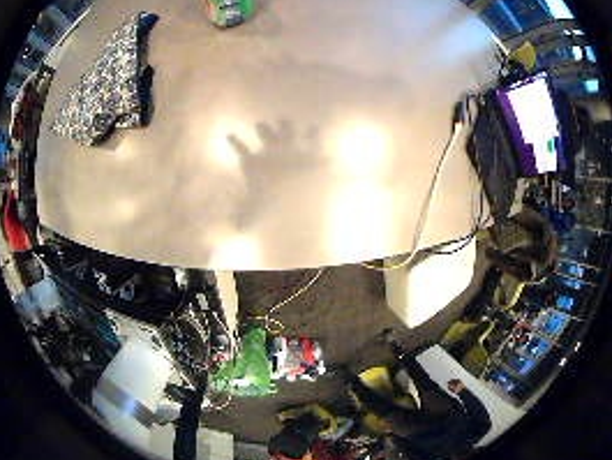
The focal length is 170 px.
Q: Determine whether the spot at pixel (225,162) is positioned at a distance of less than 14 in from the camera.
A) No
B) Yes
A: B
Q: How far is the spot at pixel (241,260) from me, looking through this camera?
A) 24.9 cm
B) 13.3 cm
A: A
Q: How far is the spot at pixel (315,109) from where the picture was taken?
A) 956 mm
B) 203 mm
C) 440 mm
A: B
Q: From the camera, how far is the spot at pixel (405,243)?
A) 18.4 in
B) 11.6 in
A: B
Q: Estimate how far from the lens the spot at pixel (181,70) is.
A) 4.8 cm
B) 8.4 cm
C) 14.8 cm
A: C
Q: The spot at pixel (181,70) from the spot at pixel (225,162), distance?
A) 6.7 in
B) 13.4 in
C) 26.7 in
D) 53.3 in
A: A
